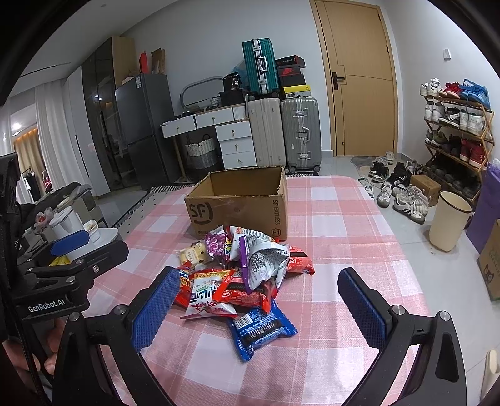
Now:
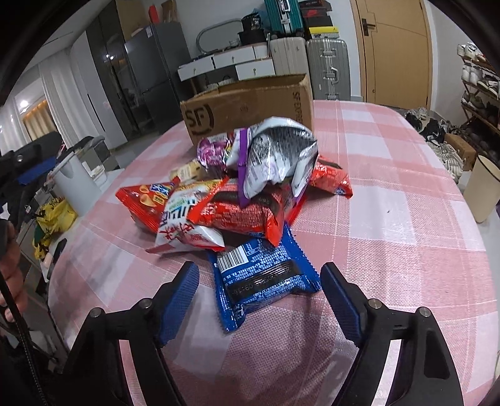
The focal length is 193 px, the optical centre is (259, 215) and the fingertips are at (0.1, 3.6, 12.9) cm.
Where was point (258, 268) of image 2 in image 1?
[259, 325]
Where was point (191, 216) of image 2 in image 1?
[215, 297]
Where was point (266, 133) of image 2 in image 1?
[260, 251]
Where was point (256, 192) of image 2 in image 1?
[256, 286]
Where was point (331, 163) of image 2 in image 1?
[300, 252]
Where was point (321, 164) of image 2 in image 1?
[292, 258]
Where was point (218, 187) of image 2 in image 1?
[228, 277]
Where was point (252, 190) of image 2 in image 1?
[254, 285]
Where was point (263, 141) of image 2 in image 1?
[258, 256]
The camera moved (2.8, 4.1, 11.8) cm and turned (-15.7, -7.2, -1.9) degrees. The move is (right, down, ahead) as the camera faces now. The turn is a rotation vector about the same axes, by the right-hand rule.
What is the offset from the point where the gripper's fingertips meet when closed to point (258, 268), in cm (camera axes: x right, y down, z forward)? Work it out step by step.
Match in image 1: (259, 325)
Lens distortion: significant, but it mostly cancels in the depth
With the camera's turn undone = (259, 325) rotated by (15.7, 7.2, 1.9) degrees = (280, 264)
Parallax in x = 280 - 258 = 22 px
Pixels from centre = 280 - 259 = 21 px
Depth = (focal length · move right - pixels from centre · move ahead) / parallax = (193 · 2.8 - 21 · 11.8) / 22 = (540.4 - 247.8) / 22 = 292.6 / 22 = 13.3 cm
Right of the camera ≈ -0.1 cm
Down from the camera ≈ 3.8 cm
Offset = (right, down, depth) - fingertips = (-0.1, 3.8, 13.3) - (0.1, 3.6, 12.9) = (-0.2, 0.2, 0.4) cm
Would the fingertips close on that exact spot? yes
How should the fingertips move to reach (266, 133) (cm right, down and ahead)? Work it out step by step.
Match in image 1: (260, 251)
Lens distortion: too large to triangulate
Depth by eye ≈ 13.6 cm
Right of the camera ≈ 0.5 cm
Down from the camera ≈ -6.2 cm
Offset = (right, down, depth) - fingertips = (0.5, -6.2, 13.6) - (0.1, 3.6, 12.9) = (0.4, -9.8, 0.7) cm
Would the fingertips close on that exact spot? no
